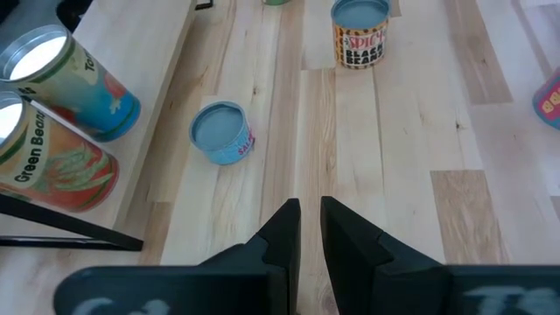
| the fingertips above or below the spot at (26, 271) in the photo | above |
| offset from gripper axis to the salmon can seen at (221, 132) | left 7.8 cm / down 2.3 cm |
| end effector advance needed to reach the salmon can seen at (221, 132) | 20.9 cm |
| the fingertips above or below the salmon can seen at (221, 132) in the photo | below |
